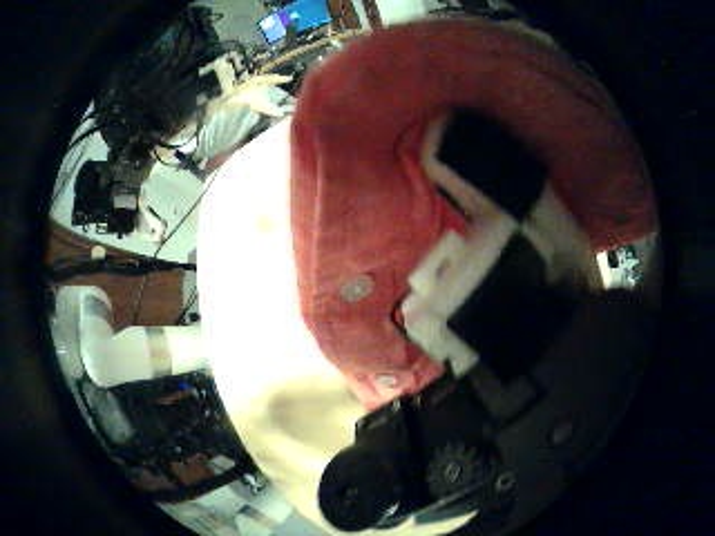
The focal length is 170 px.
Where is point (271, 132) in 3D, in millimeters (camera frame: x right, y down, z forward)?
(-184, -298, 298)

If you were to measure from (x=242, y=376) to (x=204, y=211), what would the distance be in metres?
0.37

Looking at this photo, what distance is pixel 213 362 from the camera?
225 millimetres

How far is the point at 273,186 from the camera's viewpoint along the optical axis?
0.25 metres

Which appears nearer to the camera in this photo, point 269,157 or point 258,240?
point 258,240

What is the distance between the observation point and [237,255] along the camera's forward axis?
24.3cm

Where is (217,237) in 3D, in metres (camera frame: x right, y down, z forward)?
(-0.262, -0.050, 0.272)

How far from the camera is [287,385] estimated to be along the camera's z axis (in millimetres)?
182

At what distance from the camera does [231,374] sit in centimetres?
20.9

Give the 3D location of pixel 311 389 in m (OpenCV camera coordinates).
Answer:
(-0.049, 0.154, 0.173)

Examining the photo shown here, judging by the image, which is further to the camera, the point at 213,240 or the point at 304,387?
the point at 213,240

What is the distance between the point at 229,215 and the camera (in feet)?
0.90

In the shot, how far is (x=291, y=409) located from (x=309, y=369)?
76 millimetres

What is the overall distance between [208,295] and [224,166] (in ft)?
1.08

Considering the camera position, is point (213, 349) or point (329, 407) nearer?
point (329, 407)

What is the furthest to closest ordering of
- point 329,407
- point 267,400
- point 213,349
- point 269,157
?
point 269,157 → point 213,349 → point 267,400 → point 329,407

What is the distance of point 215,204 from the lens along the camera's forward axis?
30.1 centimetres

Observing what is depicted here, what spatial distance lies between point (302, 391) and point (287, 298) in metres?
0.12

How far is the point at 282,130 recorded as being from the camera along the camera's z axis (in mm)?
287

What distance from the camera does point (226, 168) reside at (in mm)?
322

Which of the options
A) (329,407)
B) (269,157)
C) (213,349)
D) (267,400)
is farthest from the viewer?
(269,157)

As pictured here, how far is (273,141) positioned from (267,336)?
368 millimetres

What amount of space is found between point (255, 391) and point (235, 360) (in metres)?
0.06
